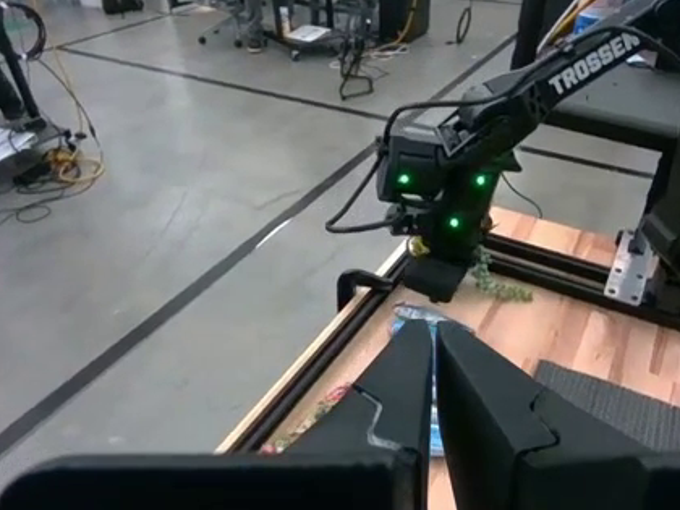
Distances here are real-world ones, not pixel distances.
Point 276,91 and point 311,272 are 2.06 m apart.
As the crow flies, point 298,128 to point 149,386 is 1.96 m.
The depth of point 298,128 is 3.26 m.
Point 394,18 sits 4.38 m from the camera.
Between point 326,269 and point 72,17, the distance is 4.89 m.
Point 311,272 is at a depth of 2.16 m.
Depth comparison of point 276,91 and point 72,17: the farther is point 72,17.
